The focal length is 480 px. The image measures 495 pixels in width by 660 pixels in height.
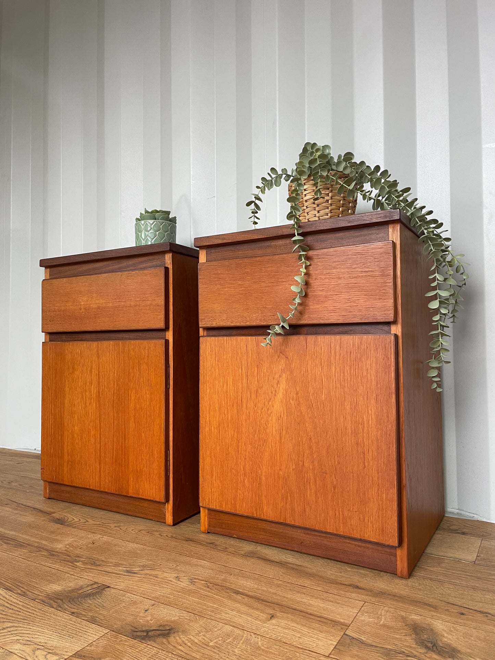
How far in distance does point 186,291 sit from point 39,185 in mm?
1357

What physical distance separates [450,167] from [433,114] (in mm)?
164

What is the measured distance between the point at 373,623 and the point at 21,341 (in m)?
2.01

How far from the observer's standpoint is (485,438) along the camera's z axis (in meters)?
1.28

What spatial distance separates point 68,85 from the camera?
214cm

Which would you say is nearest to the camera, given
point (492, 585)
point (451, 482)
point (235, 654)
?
point (235, 654)

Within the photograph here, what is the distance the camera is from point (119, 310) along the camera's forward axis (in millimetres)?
1319

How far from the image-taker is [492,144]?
4.16 ft

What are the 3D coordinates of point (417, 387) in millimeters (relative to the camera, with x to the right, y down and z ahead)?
(366, 124, 1029)

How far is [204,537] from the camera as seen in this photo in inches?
45.3

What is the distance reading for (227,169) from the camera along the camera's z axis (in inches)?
67.2

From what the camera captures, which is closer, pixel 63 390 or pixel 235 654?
pixel 235 654

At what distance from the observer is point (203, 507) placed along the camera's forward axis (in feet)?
3.84

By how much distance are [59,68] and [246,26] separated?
1.00m

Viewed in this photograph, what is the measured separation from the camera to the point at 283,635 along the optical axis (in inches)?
29.1

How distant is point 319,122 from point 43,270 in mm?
1475

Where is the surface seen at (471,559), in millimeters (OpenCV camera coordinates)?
(473, 485, 1008)

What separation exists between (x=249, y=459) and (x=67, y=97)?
1888mm

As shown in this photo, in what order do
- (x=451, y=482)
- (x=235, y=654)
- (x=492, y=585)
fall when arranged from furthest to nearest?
(x=451, y=482), (x=492, y=585), (x=235, y=654)

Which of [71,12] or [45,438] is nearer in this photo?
[45,438]

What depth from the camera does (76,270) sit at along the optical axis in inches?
55.9

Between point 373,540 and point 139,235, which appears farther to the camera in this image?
point 139,235

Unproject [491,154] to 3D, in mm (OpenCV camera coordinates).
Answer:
(649, -467, 1268)
